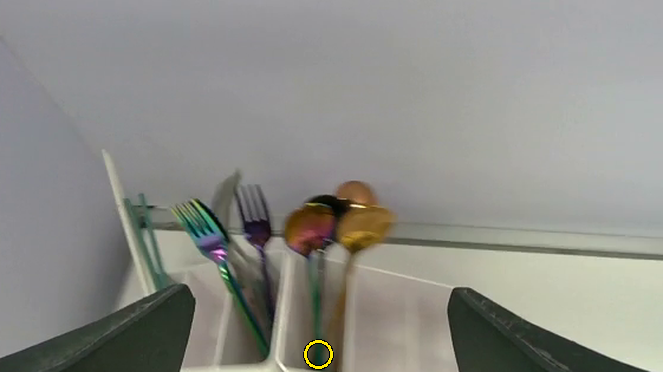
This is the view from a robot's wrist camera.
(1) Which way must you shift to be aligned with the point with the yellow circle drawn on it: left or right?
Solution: left
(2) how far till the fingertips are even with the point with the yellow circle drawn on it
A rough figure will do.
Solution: approximately 4 inches
